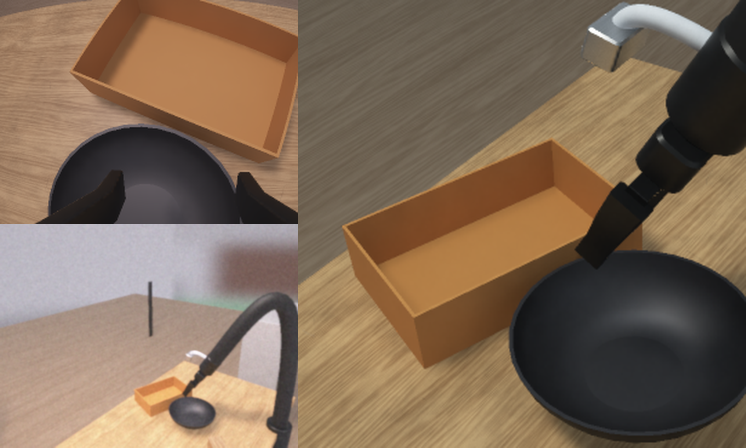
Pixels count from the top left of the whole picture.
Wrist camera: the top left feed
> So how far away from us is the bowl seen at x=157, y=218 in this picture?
218 mm
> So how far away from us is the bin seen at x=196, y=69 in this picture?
262 mm
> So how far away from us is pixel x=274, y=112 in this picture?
227 mm
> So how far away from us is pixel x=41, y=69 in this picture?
308 mm
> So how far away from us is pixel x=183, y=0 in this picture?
241 mm
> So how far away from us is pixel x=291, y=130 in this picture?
223 mm
